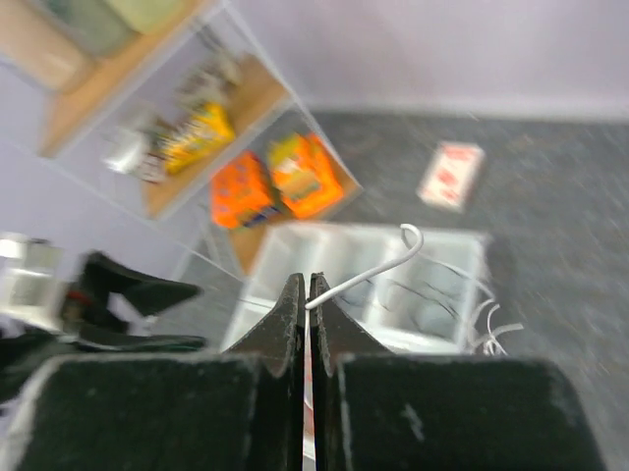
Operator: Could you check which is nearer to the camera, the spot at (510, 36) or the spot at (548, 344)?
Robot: the spot at (548, 344)
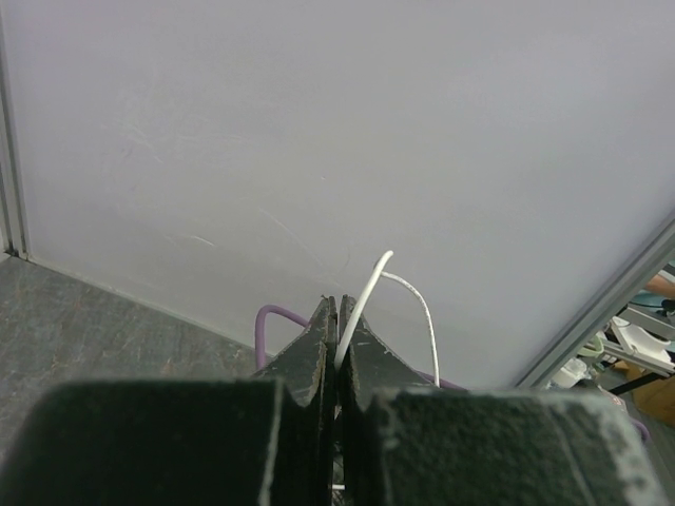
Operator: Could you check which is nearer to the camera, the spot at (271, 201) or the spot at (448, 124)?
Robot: the spot at (448, 124)
